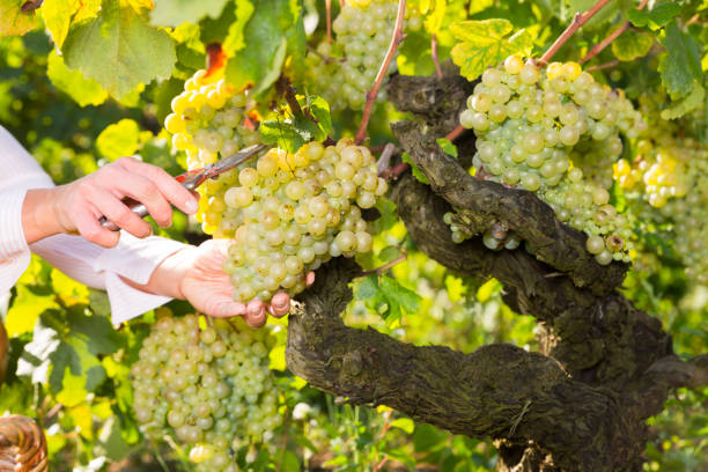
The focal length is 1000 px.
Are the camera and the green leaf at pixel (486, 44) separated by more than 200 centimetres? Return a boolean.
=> False
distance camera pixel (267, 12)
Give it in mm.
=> 780 millimetres.
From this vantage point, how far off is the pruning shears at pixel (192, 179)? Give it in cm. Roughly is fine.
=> 98 centimetres.
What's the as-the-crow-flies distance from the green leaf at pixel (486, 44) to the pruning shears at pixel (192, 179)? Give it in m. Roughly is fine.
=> 0.36 metres.
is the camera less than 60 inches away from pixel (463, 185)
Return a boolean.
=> True
